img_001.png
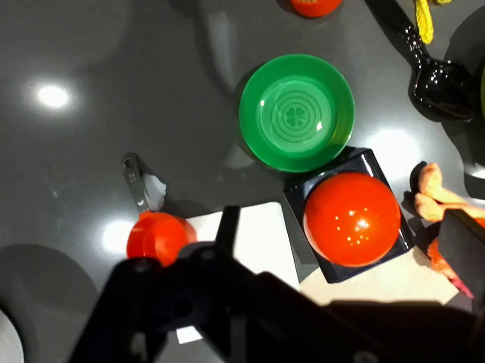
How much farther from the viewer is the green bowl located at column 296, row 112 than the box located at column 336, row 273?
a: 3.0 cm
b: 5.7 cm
b
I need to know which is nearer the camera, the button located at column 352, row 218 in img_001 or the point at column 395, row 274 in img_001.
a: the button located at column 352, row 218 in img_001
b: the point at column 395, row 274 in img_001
a
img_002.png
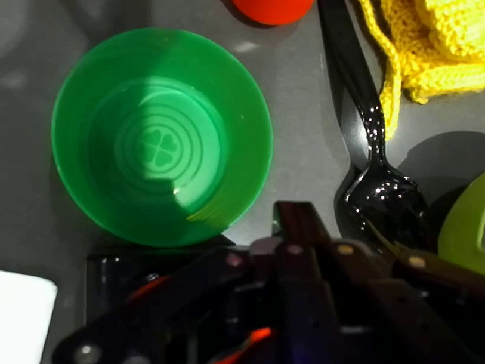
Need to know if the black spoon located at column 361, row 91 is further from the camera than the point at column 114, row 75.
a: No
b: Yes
b
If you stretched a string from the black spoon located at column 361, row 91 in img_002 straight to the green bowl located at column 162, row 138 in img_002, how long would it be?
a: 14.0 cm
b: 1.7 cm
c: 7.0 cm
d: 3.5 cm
a
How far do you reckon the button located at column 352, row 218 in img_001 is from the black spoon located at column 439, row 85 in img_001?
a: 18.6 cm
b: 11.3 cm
a
